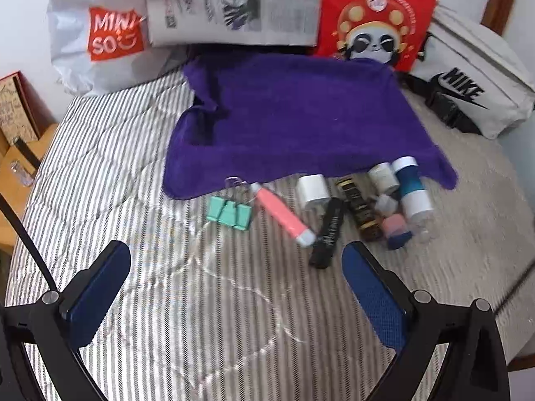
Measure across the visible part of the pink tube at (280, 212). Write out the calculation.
Actual size ≈ 8.9 cm
Edges: (253, 184), (312, 245)
Size in the image = √((312 − 253)² + (245 − 184)²) = 85 px
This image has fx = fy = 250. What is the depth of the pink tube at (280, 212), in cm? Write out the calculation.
Distance from the camera = focal length × actual size ÷ size in the image = 250 × 8.9 ÷ 85 = 26.2 cm
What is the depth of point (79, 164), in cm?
30.1
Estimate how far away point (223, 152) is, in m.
0.26
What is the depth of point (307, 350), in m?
0.18
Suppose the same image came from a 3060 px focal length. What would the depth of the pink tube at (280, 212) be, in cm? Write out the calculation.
Distance from the camera = focal length × actual size ÷ size in the image = 3060 × 8.9 ÷ 85 = 320.4 cm
